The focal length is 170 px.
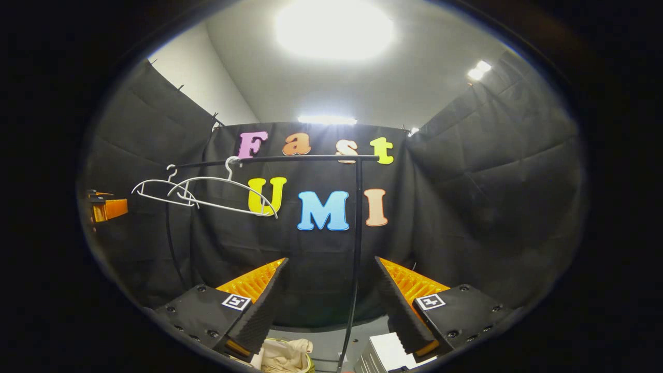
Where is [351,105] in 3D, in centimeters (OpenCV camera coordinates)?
(33.1, -165.0, 249.5)

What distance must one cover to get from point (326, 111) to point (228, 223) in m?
2.653

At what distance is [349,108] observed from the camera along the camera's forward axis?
2570mm

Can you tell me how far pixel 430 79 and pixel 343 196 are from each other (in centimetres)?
234.1

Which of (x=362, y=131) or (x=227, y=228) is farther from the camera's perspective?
(x=362, y=131)

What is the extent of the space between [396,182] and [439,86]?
2122 mm

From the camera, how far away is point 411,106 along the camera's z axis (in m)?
2.261

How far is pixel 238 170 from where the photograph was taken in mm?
1122

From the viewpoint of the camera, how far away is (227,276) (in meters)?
0.825

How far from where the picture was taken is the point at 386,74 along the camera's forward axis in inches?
66.16

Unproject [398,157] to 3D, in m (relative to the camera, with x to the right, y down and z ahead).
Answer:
(0.511, -0.293, 1.189)

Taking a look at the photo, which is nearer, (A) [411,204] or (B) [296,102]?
(A) [411,204]

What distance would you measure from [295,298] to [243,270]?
40.7cm

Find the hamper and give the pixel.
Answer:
(310, 362)

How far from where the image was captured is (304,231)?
100.4 centimetres

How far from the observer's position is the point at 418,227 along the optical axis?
3.080ft

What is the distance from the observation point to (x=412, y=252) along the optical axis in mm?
965
